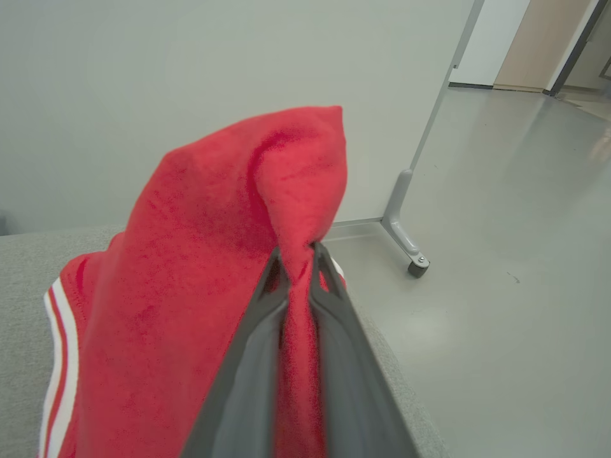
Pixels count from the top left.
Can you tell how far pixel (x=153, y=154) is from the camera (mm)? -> 598 mm, roughly.
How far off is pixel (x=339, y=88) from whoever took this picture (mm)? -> I'd say 665 mm.
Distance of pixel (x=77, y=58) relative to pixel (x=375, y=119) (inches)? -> 23.4 in
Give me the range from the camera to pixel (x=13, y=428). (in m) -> It's about 0.176 m away.
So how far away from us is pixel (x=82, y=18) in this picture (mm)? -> Estimated at 441 mm.
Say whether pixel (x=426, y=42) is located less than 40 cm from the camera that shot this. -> No
